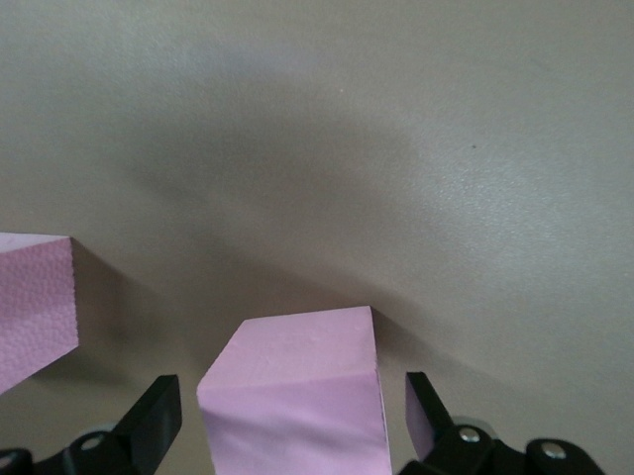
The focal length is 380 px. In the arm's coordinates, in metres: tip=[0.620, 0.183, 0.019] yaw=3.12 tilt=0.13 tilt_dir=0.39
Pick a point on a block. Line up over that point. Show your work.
Block: at (297, 391)
Spot straight below the gripper: (294, 378)
Gap right in the image ≈ 0.009 m
Gap up in the image ≈ 0.018 m, after correcting for the viewing angle (in raw pixels, the point is below the landing spot)
Image right, in the arm's axes = (cos(yaw), sin(yaw)) = (cos(3.12), sin(3.12)) = (-1.000, 0.022)
Image up, in the arm's axes = (-sin(yaw), cos(yaw)) = (-0.022, -1.000)
Move = gap right × image right + gap up × image up = 0.009 × (-1.000, 0.022) + 0.018 × (-0.022, -1.000) = (-0.009, -0.018) m
Goal = tip + move = (0.620, 0.183) + (-0.009, -0.018) = (0.611, 0.165) m
Distance to move = √((-0.009)² + (-0.018)²) = 0.02012 m
Already lined up (within 0.02 m)? 0.02012 ≥ 0.02, so no
